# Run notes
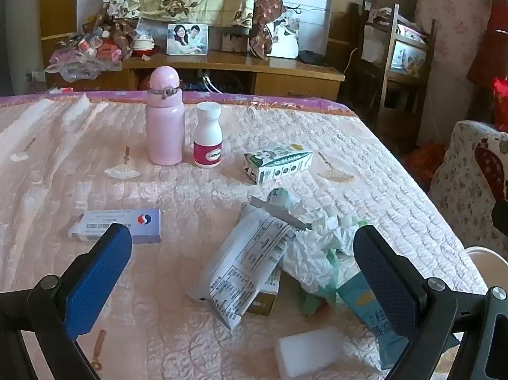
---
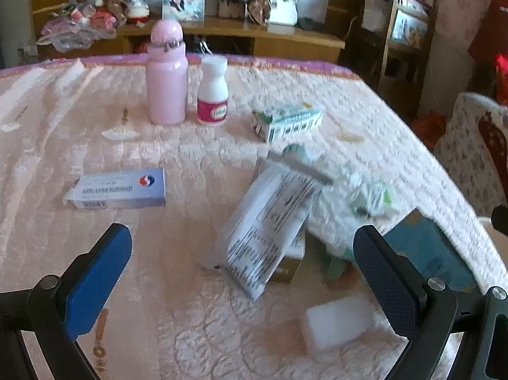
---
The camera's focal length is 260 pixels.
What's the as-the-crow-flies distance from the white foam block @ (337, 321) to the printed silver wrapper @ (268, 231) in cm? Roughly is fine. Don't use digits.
Ten centimetres
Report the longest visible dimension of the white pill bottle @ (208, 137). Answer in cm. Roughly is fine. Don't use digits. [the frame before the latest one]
Eleven centimetres
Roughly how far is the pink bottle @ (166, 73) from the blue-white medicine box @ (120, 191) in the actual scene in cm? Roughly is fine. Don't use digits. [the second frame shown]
Eighteen centimetres
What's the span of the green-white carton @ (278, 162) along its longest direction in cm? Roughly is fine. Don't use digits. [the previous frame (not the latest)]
Thirteen centimetres
